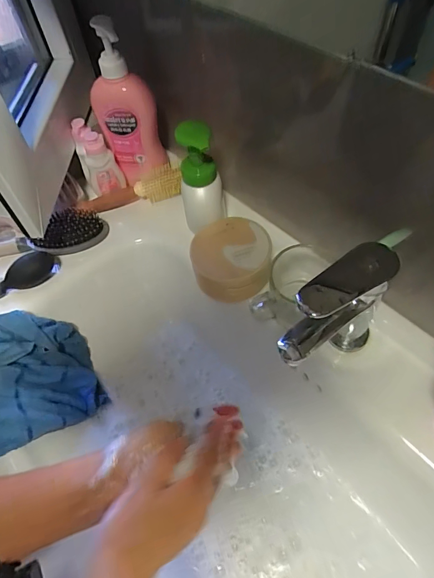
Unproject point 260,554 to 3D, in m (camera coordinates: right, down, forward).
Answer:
(0.049, 0.303, 0.436)

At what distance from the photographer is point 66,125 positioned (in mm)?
571

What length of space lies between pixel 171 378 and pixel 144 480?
269 millimetres

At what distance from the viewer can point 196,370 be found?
57.2 centimetres

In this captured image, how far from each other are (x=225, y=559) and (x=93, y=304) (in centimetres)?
37.4

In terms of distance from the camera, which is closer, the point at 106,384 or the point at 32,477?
the point at 32,477

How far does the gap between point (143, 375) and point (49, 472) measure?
0.873ft

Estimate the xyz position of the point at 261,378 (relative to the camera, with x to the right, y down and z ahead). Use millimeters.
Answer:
(64, 128, 546)

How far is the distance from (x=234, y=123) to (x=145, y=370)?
1.635 feet

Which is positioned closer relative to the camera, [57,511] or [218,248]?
[57,511]

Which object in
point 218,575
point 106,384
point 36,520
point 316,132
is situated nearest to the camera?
point 36,520

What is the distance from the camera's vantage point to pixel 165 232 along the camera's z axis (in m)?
0.599

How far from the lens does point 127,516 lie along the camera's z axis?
28.1cm

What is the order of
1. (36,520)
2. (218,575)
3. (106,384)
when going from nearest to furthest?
(36,520) < (218,575) < (106,384)

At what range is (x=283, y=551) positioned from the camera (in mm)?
435

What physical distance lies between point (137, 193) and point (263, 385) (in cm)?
34.9

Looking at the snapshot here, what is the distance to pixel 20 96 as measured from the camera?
1.728ft

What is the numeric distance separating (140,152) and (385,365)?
0.451 metres

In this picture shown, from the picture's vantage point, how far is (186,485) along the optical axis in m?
0.304

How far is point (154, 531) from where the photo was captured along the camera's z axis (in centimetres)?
27.8

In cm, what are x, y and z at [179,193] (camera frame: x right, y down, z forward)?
(-5.9, -15.1, 60.4)

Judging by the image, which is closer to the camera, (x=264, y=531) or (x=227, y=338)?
(x=264, y=531)

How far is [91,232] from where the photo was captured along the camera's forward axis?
1.801 feet
